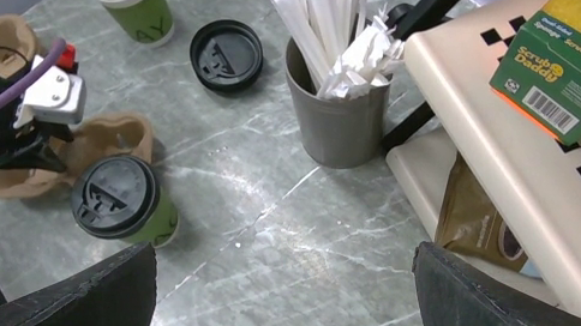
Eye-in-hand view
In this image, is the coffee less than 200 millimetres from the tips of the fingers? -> No
